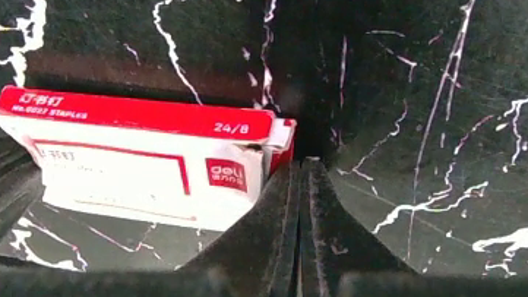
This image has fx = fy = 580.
Prompt: wondering how long the white-and-red box is
Response: 6.3 centimeters

Prompt: camera to the white-and-red box distance pls
Response: 13.9 centimeters

